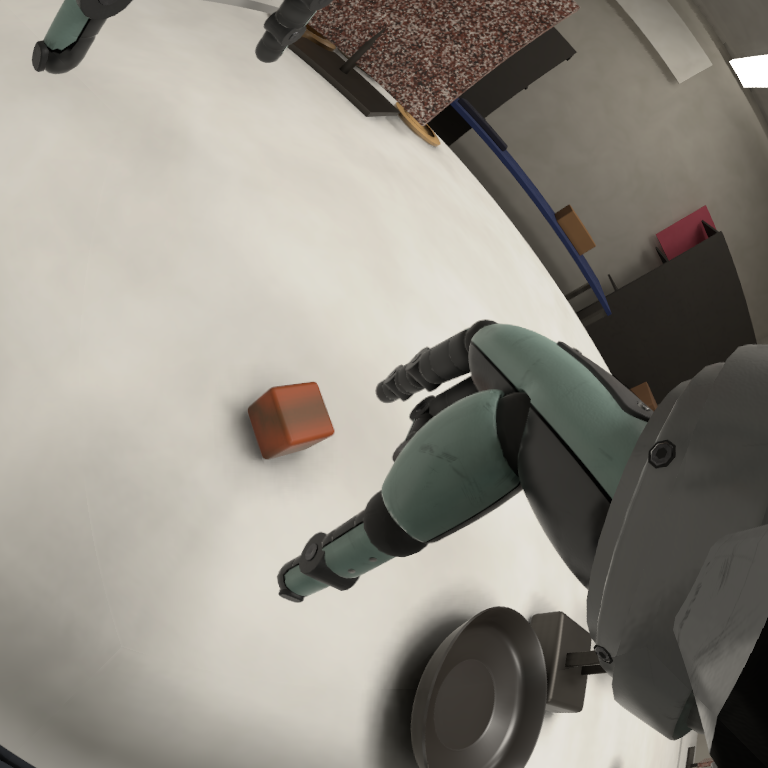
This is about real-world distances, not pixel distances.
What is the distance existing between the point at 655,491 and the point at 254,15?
1.280 m

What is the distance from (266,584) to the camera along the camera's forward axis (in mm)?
244

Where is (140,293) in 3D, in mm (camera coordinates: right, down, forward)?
(-194, -72, 262)

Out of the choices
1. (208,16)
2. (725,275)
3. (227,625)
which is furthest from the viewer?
(725,275)

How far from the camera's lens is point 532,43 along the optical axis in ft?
7.160

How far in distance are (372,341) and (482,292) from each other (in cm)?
40.7

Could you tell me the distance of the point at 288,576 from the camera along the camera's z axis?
0.109 metres

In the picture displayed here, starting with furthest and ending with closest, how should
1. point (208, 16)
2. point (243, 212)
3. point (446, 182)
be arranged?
point (446, 182)
point (208, 16)
point (243, 212)

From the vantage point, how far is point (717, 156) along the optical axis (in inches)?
96.93

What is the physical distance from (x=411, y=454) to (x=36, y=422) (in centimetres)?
24.2

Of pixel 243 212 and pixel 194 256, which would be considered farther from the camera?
pixel 243 212

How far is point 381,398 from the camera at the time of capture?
0.603 feet

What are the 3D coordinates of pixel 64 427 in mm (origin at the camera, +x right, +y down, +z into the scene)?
(-204, 28, 188)

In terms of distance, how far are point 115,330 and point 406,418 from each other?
11.92 inches

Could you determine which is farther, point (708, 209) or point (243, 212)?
point (708, 209)

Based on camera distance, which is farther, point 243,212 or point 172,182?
point 243,212

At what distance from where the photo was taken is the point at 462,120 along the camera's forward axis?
284.1 centimetres

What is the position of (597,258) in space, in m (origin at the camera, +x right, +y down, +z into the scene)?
(2.380, -1.399, 3.731)

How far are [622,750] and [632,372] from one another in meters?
4.037

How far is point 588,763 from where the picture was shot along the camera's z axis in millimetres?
388

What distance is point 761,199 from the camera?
2454mm

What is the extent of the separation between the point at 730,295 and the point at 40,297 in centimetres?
460.8

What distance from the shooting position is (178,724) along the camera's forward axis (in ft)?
0.497
